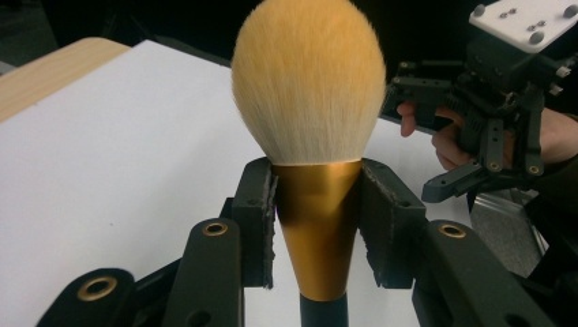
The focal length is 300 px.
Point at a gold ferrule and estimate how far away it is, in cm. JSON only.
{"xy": [319, 232], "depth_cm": 8.4}
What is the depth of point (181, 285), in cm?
5.2
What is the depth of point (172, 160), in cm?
30.6
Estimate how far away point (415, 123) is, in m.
0.269
